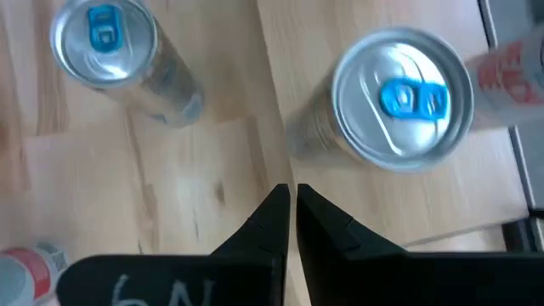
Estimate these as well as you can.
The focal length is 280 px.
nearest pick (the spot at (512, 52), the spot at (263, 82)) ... the spot at (512, 52)
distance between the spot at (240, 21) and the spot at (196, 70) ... 3 inches
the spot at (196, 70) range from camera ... 11 inches
